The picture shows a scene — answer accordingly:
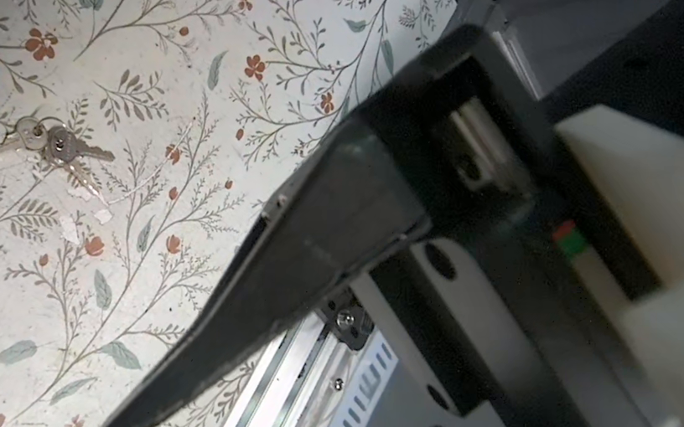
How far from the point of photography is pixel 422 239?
4.54 inches

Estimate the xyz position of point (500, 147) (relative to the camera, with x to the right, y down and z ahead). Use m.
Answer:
(0.027, -0.011, 0.114)

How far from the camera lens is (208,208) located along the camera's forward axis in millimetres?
383

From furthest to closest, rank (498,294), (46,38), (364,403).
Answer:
(364,403)
(46,38)
(498,294)

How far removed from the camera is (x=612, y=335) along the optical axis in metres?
0.110

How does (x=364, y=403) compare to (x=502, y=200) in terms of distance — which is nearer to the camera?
(x=502, y=200)

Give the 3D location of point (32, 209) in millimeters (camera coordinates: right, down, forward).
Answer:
(-176, -2, 289)

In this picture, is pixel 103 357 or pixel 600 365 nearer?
pixel 600 365

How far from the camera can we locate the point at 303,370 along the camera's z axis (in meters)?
0.445

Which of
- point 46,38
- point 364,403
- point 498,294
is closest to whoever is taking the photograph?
point 498,294

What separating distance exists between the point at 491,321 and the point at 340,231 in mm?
32

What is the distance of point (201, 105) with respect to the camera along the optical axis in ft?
1.258

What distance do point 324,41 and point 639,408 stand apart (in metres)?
0.410

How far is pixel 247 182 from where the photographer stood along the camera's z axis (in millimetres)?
411

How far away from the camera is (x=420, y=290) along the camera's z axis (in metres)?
0.153

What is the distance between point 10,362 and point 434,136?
27.0cm

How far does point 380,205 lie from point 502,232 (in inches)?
0.82

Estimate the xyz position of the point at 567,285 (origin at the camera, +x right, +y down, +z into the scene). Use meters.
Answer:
(0.036, 0.012, 0.109)

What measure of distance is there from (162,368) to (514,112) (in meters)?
0.078

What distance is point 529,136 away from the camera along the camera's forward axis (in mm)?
111

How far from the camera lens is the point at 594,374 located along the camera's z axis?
108 mm

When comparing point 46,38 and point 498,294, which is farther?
point 46,38

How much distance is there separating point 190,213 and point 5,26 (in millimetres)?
158
